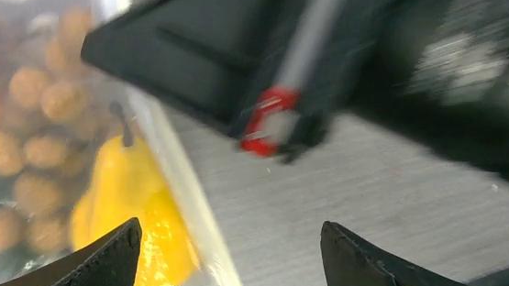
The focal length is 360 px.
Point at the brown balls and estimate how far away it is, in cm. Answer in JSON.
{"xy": [31, 146], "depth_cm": 30.2}
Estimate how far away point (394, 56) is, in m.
0.102
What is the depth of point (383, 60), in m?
0.104
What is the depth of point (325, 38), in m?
0.098
